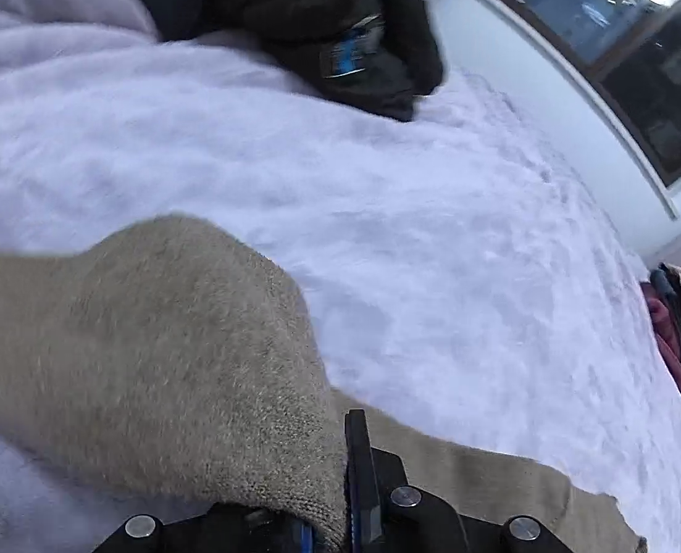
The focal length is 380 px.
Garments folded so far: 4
Answer this for the image: point [513, 203] closer to the camera than point [421, 230]?
no

Is it point [401, 213] or point [523, 144] that's farther from the camera?
point [523, 144]

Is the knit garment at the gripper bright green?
No, the knit garment is tan.

Point [449, 231] is how far from the camera (inches)?
14.4 inches

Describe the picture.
A black gripper holds a tan knit garment over a pale, fleecy cover, with a dark bundle at the top and a window in the upper right corner.

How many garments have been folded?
4 garments

Pick the farther one: point [275, 513] or the pale lilac fleecy blanket near [220, 162].
the pale lilac fleecy blanket near [220, 162]

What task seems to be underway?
The gripper seems to be handling a tan knit garment, perhaps to fold or tidy it.

